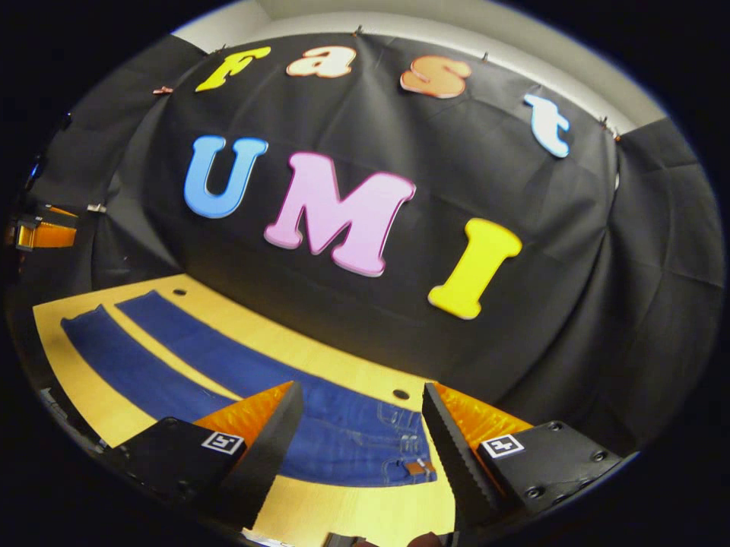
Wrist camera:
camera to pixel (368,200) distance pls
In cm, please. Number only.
53.2
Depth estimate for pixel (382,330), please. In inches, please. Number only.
23.8
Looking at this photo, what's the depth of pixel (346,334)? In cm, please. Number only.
62.5
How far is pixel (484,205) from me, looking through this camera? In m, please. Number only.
0.499
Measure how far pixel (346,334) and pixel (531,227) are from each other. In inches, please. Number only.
22.6
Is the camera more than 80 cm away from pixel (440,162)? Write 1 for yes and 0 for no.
0
